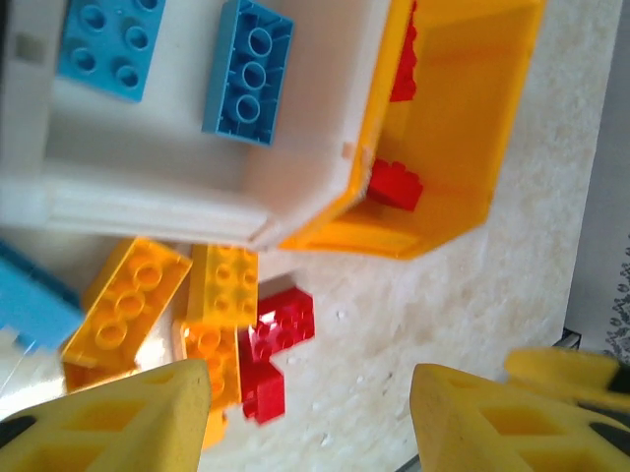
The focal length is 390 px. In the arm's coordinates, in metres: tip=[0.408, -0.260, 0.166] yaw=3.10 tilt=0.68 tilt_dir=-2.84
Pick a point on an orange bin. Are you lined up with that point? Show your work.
Orange bin: pixel (463, 108)
Going straight down, the gripper lands at: (160, 261)
Offset right in the image ≈ 0.191 m
Offset up in the image ≈ 0.078 m
Image right, in the arm's axes = (cos(yaw), sin(yaw)) = (cos(3.10), sin(3.10)) = (-0.999, 0.042)
Image up, in the arm's axes = (-sin(yaw), cos(yaw)) = (-0.042, -0.999)
Move = offset right * image right + offset up * image up = 0.191 * (-0.999, 0.042) + 0.078 * (-0.042, -0.999) = (-0.194, -0.070) m
New position = tip + move = (0.408, -0.260) + (-0.194, -0.070) = (0.214, -0.330) m
Length of the move = sqrt((-0.194)^2 + (-0.070)^2) = 0.206 m
Lined up (within 0.02 m)? 0.206 >= 0.02, so no
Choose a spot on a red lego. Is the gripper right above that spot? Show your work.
Red lego: pixel (282, 330)
Going straight down, the gripper lands at: (160, 261)
Offset right in the image ≈ 0.072 m
Offset up in the image ≈ -0.060 m
Image right, in the arm's axes = (cos(yaw), sin(yaw)) = (cos(3.10), sin(3.10)) = (-0.999, 0.042)
Image up, in the arm's axes = (-sin(yaw), cos(yaw)) = (-0.042, -0.999)
Move = offset right * image right + offset up * image up = 0.072 * (-0.999, 0.042) + (-0.060) * (-0.042, -0.999) = (-0.069, 0.063) m
New position = tip + move = (0.408, -0.260) + (-0.069, 0.063) = (0.339, -0.197) m
Length of the move = sqrt((-0.069)^2 + 0.063^2) = 0.093 m
Lined up (within 0.02 m)? 0.093 >= 0.02, so no
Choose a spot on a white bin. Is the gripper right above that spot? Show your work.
White bin: pixel (149, 166)
Going straight down, the gripper lands at: (160, 261)
Offset right in the image ≈ 0.004 m
Offset up in the image ≈ 0.044 m
Image right, in the arm's axes = (cos(yaw), sin(yaw)) = (cos(3.10), sin(3.10)) = (-0.999, 0.042)
Image up, in the arm's axes = (-sin(yaw), cos(yaw)) = (-0.042, -0.999)
Move = offset right * image right + offset up * image up = 0.004 * (-0.999, 0.042) + 0.044 * (-0.042, -0.999) = (-0.006, -0.044) m
New position = tip + move = (0.408, -0.260) + (-0.006, -0.044) = (0.402, -0.304) m
Length of the move = sqrt((-0.006)^2 + (-0.044)^2) = 0.044 m
Lined up (within 0.02 m)? 0.044 >= 0.02, so no
